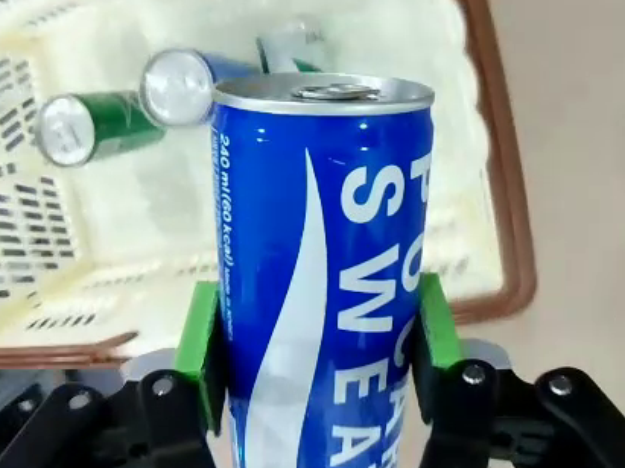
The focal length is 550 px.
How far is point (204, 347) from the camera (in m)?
0.12
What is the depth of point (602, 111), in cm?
41.6
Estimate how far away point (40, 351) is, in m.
0.30
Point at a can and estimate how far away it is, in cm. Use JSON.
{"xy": [321, 289], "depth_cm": 11.0}
